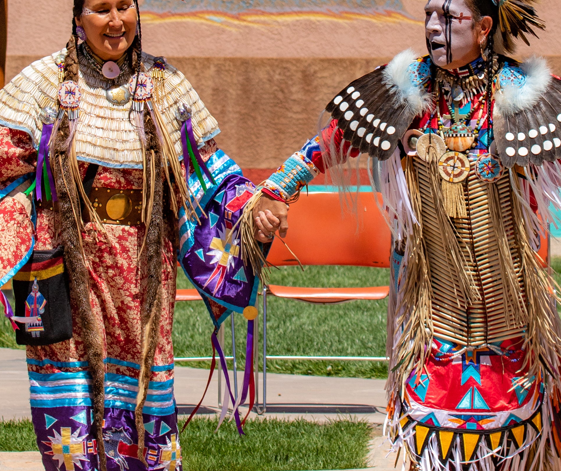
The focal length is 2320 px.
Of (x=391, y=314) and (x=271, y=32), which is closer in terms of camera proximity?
(x=391, y=314)

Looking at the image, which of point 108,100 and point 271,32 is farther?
point 271,32

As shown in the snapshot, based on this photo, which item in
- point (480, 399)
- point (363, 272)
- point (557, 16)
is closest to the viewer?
point (480, 399)

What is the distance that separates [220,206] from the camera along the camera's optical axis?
8.03 m

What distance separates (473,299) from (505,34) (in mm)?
944

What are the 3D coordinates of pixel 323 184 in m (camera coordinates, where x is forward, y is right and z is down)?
(23.67, 0.44, -0.52)

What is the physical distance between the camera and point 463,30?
7.47m

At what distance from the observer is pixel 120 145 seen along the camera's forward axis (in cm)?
767

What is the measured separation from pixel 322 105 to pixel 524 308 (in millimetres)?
20089

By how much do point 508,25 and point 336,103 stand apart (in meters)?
0.63

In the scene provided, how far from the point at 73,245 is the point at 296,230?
611 cm

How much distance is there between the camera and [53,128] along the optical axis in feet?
25.2

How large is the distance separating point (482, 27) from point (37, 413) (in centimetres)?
194

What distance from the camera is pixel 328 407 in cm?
1276

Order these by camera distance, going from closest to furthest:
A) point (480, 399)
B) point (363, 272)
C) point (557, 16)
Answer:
point (480, 399)
point (363, 272)
point (557, 16)

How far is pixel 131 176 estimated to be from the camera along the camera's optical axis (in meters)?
7.70

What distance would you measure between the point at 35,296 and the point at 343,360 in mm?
7081

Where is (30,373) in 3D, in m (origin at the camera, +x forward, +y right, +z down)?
(7.78, -0.84, 0.46)

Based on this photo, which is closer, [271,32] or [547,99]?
[547,99]

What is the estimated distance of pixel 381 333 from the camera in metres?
17.0

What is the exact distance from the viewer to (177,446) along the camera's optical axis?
7881 millimetres

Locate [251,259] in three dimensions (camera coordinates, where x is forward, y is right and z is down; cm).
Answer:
(797, -10, 8)

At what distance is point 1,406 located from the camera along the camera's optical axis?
12754 millimetres
